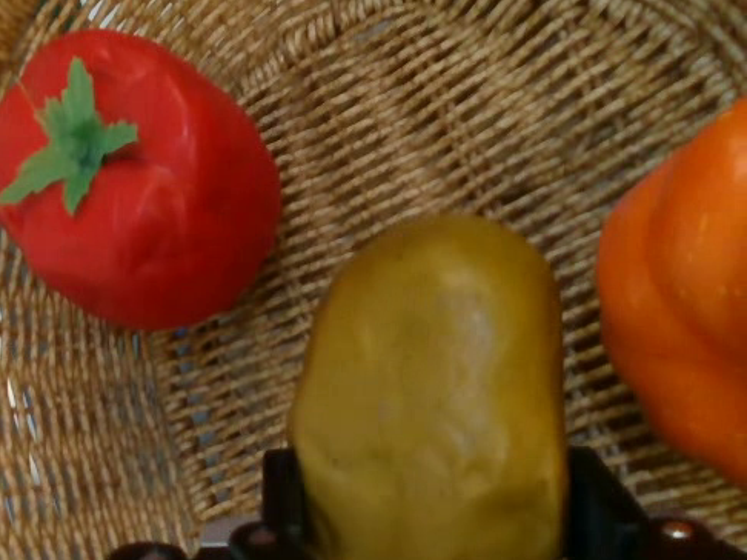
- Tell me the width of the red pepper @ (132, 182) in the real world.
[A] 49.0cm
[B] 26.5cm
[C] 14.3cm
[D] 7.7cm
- D
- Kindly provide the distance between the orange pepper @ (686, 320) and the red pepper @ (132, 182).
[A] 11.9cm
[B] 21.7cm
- A
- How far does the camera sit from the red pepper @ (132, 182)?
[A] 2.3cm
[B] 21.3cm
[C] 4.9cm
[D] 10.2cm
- B
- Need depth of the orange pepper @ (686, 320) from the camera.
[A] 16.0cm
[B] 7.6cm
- A
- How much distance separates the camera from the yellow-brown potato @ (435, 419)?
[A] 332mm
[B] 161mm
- B
